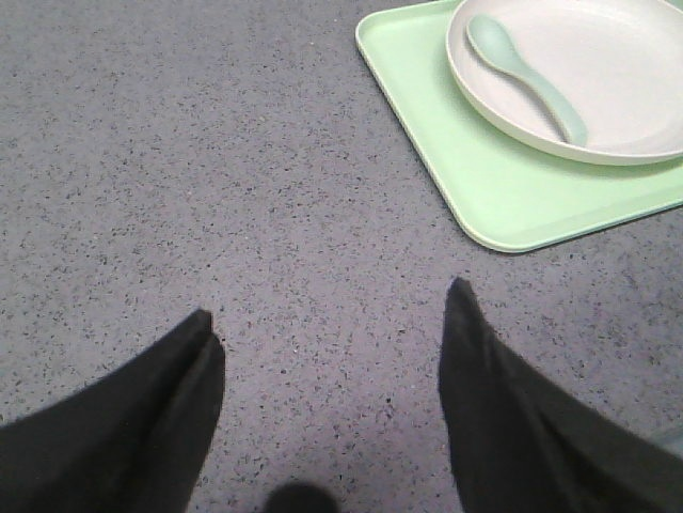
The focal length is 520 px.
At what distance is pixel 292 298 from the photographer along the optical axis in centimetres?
31.7

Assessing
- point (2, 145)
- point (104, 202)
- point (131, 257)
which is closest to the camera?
point (131, 257)

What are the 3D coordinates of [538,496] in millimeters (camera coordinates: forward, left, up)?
(75, -28, -37)

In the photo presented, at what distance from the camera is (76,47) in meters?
0.451

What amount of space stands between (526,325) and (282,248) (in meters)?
0.157

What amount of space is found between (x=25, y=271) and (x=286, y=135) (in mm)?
195

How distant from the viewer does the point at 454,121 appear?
406 millimetres

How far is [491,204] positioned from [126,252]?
0.799 feet

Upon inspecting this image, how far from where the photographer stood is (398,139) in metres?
0.397

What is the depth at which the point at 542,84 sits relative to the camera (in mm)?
404

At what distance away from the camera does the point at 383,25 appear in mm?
473

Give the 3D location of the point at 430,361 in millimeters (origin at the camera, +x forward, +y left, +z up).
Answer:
(297, -50, -73)

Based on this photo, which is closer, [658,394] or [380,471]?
[380,471]

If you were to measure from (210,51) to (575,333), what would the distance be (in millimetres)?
359

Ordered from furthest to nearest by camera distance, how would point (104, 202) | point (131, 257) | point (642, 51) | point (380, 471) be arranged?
1. point (642, 51)
2. point (104, 202)
3. point (131, 257)
4. point (380, 471)

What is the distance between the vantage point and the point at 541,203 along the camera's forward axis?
14.29 inches

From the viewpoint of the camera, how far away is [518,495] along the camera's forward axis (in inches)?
3.16

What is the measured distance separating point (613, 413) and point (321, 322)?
16.6 cm

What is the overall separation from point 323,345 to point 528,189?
0.184 m

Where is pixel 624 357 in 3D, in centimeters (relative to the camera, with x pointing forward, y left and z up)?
(30.2, -16.2, -7.1)

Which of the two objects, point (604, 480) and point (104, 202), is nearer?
point (604, 480)

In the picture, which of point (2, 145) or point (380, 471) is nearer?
point (380, 471)

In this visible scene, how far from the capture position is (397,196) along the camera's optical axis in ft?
1.199
